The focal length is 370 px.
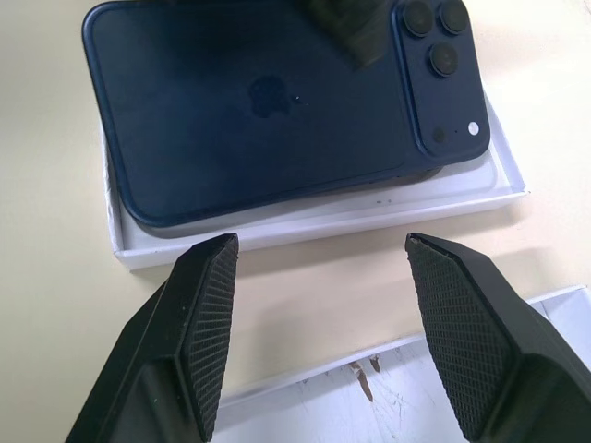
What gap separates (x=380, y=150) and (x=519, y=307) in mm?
99

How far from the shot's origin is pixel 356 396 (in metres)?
0.140

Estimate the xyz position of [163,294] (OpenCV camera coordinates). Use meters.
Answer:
(-0.024, 0.014, 0.070)

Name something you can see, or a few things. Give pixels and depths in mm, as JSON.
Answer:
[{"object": "shallow white box", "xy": [323, 217], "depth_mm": 149}, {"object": "dark navy phone", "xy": [269, 102], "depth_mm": 136}]

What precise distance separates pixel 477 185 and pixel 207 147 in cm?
13.3

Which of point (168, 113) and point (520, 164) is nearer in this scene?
point (168, 113)

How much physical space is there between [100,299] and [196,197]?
4.9 centimetres

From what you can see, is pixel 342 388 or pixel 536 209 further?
pixel 536 209

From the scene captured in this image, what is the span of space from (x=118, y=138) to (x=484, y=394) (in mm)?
126

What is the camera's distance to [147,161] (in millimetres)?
126

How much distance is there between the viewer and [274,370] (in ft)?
0.437

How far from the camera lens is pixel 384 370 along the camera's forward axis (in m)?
0.144

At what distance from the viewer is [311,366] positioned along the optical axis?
0.137m

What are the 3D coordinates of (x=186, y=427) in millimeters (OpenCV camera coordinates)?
(-19, 37, 64)

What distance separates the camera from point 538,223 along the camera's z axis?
7.57 inches

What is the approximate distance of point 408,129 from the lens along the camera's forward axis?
0.517ft

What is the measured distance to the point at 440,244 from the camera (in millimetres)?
86
